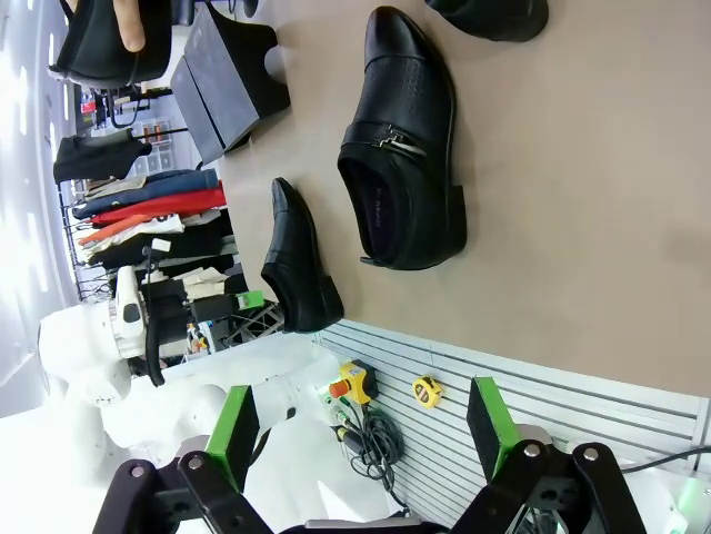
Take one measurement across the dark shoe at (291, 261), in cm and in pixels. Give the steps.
Actual span ≈ 22.2 cm
Opposite edges: (273, 208), (316, 330)
Apparent span = √((316 − 273)² + (330 − 208)²) = 129 px
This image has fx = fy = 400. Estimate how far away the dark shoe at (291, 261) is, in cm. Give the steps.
Distance from the camera = focal length × actual span / apparent span = 400 × 22.2 / 129 = 68.8 cm
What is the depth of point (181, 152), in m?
5.982
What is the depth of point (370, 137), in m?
0.347
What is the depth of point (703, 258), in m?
0.202
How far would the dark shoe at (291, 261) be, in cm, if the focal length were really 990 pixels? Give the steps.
Distance from the camera = focal length × actual span / apparent span = 990 × 22.2 / 129 = 170.4 cm
